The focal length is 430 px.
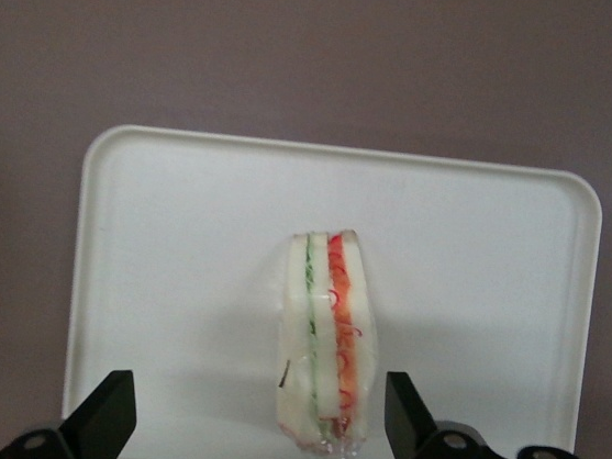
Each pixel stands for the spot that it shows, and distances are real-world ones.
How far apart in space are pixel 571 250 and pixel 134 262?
0.327 metres

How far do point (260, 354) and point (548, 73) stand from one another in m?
0.300

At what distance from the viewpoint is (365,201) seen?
31.7 cm

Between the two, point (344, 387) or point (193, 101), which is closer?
point (344, 387)

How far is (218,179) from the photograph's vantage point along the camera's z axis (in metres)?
0.313

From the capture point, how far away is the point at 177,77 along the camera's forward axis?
314 mm

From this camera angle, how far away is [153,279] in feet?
1.020

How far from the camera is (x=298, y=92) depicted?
317mm

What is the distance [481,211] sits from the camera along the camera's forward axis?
0.320 meters

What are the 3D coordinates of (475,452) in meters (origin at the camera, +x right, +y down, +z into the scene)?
(0.040, 0.053, 0.099)

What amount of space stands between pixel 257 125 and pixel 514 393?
27.9 centimetres

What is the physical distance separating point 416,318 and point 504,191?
11.5cm

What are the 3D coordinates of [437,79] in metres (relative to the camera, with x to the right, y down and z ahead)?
(0.098, -0.111, 0.321)

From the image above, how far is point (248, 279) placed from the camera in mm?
314

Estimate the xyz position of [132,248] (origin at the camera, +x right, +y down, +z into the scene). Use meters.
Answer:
(-0.128, 0.014, 0.310)

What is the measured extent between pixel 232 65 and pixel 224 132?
0.050m

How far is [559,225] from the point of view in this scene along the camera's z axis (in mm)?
323

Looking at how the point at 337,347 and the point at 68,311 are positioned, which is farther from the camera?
the point at 68,311

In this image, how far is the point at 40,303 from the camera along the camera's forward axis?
12.19 inches

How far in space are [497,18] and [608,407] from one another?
1.002 feet
